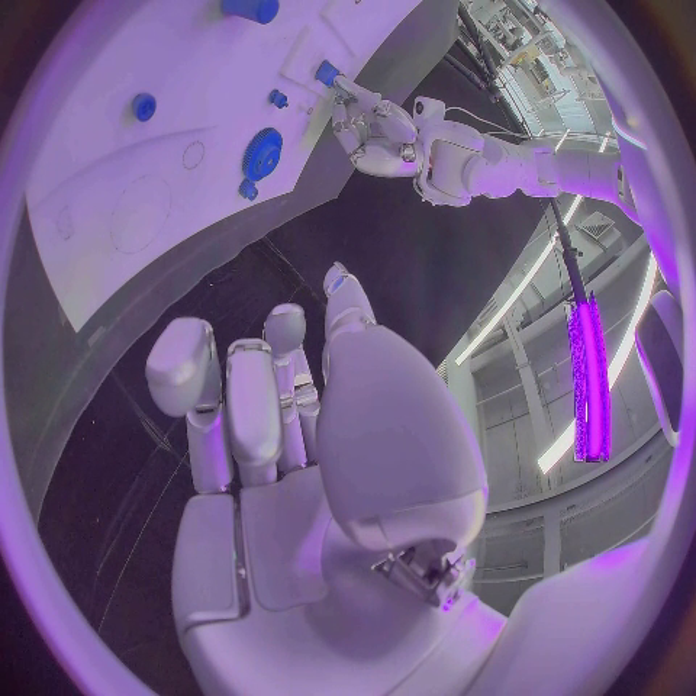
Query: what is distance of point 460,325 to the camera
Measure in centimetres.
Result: approx. 104.6 centimeters
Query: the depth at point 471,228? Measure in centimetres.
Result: approx. 76.6 centimeters
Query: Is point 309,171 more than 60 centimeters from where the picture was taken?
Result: no
